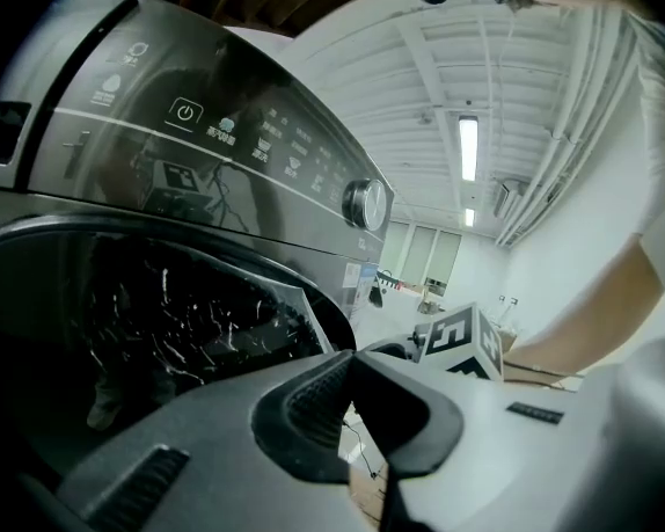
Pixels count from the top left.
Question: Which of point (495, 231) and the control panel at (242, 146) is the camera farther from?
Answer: point (495, 231)

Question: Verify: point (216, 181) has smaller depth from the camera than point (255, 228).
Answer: yes

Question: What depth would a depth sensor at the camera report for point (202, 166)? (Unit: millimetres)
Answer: 84 mm

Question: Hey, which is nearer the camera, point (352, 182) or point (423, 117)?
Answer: point (352, 182)

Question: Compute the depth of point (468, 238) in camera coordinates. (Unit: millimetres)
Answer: 4256 mm

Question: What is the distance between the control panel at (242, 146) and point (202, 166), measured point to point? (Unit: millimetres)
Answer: 29 mm

